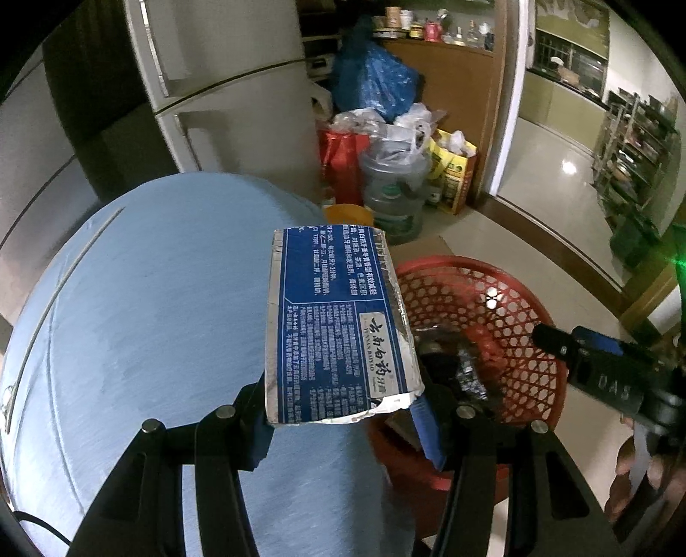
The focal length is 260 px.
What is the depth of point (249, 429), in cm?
6.9
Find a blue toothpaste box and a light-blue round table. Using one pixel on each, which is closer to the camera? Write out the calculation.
Blue toothpaste box: at (339, 326), depth ≈ 9.8 cm
Light-blue round table: at (150, 309), depth ≈ 21.9 cm
Comparison: 9.8 < 21.9
Closer to the camera: blue toothpaste box
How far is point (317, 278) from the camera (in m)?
0.111
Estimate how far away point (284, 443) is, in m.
0.146
